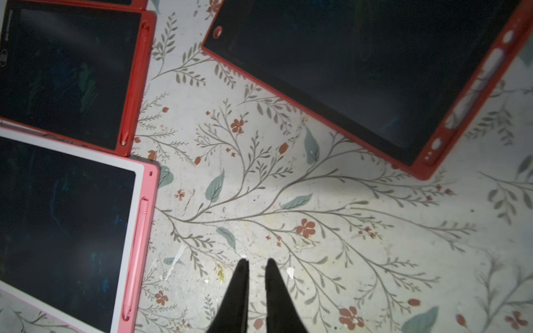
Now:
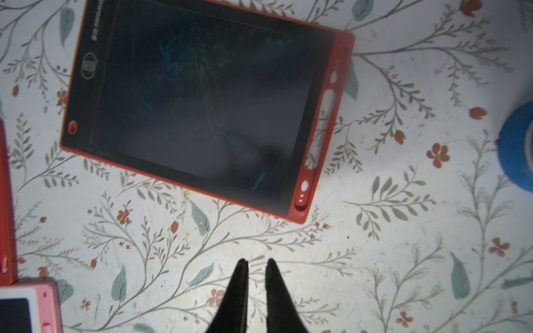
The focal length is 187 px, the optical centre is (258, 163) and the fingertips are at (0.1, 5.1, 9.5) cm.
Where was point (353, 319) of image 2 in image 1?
[451, 299]
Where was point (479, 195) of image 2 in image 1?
out of view
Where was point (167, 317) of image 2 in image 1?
[251, 230]
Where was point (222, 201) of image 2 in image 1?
[339, 136]
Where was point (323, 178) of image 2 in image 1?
[462, 141]
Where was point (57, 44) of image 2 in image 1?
out of view
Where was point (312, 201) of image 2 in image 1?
[442, 161]
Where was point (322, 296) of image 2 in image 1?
[421, 263]
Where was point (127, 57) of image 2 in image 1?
out of view
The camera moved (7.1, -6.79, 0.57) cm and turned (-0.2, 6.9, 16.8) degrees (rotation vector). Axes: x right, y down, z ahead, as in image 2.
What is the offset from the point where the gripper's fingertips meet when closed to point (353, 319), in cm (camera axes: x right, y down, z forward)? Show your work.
Same point in image 1: (451, 299)
Lens distortion: small
Corrected for the turn = (451, 299) rotated by (0.2, -6.9, -16.8) degrees = (435, 231)
Disparity in y = 231 - 319 = -88 px
Pixels from centre = 231 - 163 = 68 px
Depth = (focal length × move down - pixels from centre × move ahead) / disparity = (187 × (-6.79) - 68 × 0.57) / (-88) = (-1269.73 - 38.76) / (-88) = -1308.49 / (-88) = 14.9 cm
Right of the camera ≈ 7.7 cm
Down from the camera ≈ 11.7 cm
From the fingertips = (right, down, depth) - fingertips = (7.7, 11.7, 14.9) - (0.1, 5.1, 9.5) = (7.6, 6.6, 5.4) cm
Would the fingertips close on that exact spot? no
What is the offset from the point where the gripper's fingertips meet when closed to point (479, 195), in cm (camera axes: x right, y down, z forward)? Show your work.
Same point in image 1: out of view, so can't triangulate
Estimated depth ≈ 14.2 cm
Right of the camera ≈ 16.9 cm
Down from the camera ≈ 2.3 cm
From the fingertips = (right, down, depth) - fingertips = (16.9, 2.3, 14.2) - (0.1, 5.1, 9.5) = (16.8, -2.8, 4.7) cm
Would the fingertips close on that exact spot? no
